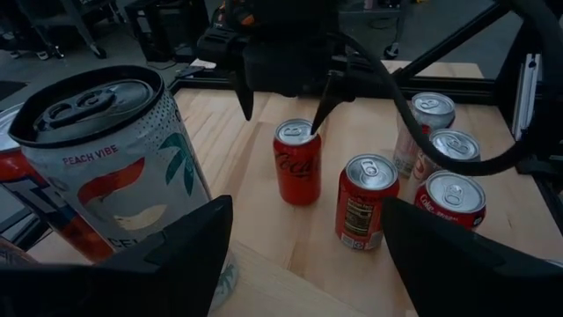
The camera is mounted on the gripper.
### From this vantage point, how far off is point column 54, row 269? Give it in centimetres.
approx. 3.5 cm

### I'd like to know how much farther point column 505, row 28 is than point column 348, row 279 from where the camera is. Give it in centimetres.
approx. 215.2 cm

### depth of point column 281, row 231
Give it in centimetres.
approx. 40.4 cm

### Point column 315, row 222 closer than 20 cm to the lens? (Y/N)
N

### what's the real distance point column 505, row 28 to point column 348, row 279
Give it in centimetres.
approx. 315.2 cm

### Along the viewing direction, how far away is point column 142, row 100? Give it in centimetres.
approx. 10.9 cm

### How far does point column 127, row 16 lie from the point of view of this shot? Give it in centimetres.
approx. 260.9 cm

